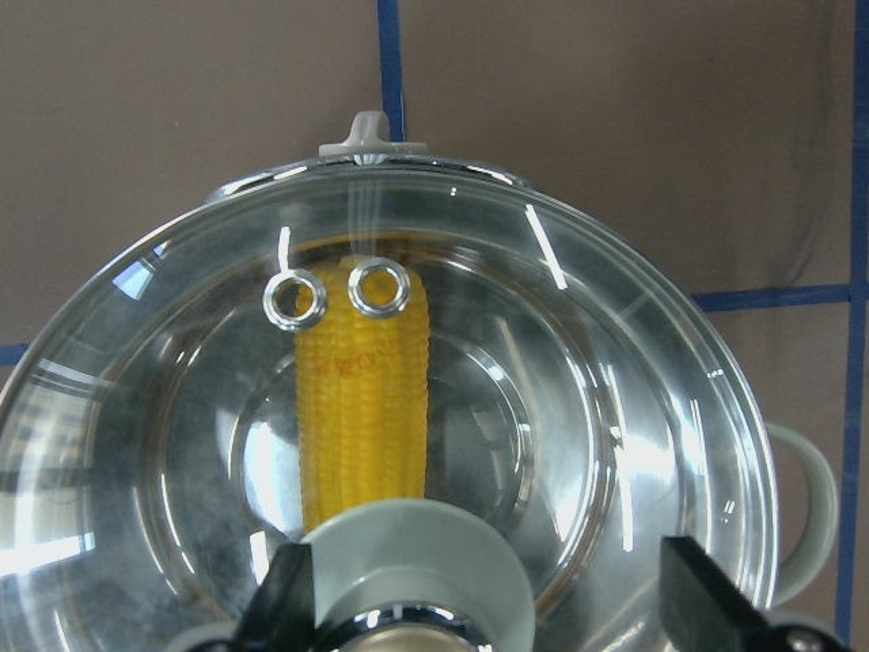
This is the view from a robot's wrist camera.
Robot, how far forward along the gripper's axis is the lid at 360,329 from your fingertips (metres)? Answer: 0.068 m
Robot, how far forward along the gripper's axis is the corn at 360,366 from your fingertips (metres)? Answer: 0.069 m
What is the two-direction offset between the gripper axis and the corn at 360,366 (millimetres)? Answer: Left by 40 mm / up by 38 mm
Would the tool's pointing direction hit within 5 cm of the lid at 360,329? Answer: No
